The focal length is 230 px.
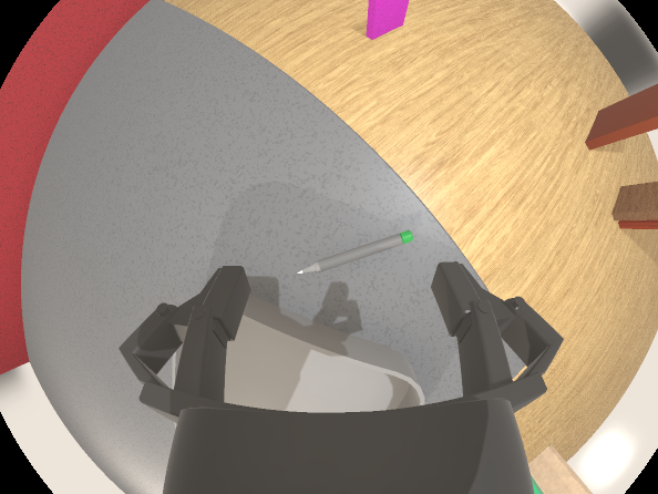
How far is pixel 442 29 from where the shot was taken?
921mm

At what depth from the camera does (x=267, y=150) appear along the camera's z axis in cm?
18.5

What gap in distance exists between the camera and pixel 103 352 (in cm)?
22.6

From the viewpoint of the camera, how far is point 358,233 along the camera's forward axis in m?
0.182

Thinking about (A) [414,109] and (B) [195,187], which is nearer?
(B) [195,187]

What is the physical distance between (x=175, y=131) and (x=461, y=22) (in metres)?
1.948

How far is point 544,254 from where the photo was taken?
37.47 inches

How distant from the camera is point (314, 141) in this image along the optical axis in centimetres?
18.1

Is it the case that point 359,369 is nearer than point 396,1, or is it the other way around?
point 359,369

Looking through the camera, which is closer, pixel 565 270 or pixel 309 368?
pixel 309 368

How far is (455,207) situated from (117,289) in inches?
47.43

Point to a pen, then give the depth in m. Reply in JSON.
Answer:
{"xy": [360, 253], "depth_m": 0.173}

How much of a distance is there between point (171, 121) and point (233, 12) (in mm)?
1944

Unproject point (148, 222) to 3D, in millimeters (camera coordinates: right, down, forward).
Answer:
(-195, -27, 200)

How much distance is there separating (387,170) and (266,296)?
14.5 centimetres

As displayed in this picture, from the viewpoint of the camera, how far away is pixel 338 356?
147 mm

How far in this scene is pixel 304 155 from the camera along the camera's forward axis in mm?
182

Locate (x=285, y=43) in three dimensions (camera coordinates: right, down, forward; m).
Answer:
(-0.280, -1.227, 1.019)
